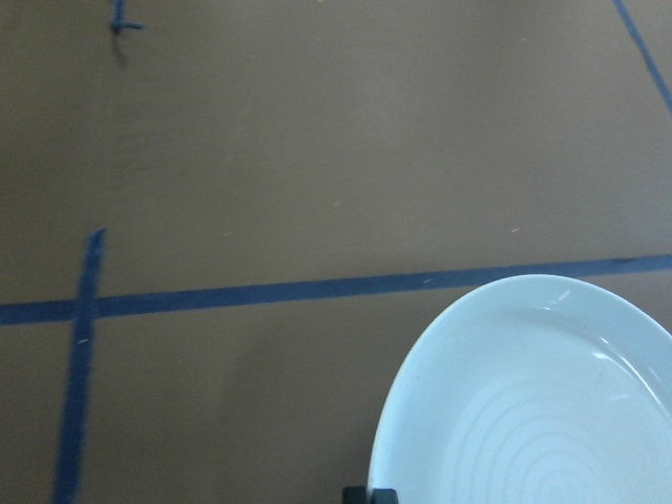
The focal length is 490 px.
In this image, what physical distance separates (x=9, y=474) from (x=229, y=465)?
3.38 inches

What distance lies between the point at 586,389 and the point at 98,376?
22.2cm

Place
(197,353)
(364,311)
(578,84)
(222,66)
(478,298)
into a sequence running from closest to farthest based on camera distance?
(478,298) < (197,353) < (364,311) < (222,66) < (578,84)

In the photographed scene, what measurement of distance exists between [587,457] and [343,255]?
5.88 inches

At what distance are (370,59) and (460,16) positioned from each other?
3.67 inches

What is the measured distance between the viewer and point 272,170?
0.920 feet

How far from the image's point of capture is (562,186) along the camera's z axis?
31.8 centimetres

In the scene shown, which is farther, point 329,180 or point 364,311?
point 329,180

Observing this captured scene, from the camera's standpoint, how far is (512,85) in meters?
0.349

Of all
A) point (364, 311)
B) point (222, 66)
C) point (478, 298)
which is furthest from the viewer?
point (222, 66)

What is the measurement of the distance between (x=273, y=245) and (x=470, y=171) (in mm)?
136

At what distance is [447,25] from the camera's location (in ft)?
1.188

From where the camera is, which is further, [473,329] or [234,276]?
[234,276]

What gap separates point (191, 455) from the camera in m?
0.211

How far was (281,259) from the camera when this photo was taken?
0.259m

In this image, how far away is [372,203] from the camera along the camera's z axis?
0.933 ft

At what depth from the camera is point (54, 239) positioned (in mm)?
240

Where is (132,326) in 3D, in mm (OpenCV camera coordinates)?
(-96, 33, 229)

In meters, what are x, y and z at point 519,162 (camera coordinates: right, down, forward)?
(0.119, -0.061, 0.320)

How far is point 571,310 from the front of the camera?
22.8cm

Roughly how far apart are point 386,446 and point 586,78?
325 mm

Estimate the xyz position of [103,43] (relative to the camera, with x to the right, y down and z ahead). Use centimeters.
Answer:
(-14.1, -12.8, 29.5)

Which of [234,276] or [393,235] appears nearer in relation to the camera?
[234,276]
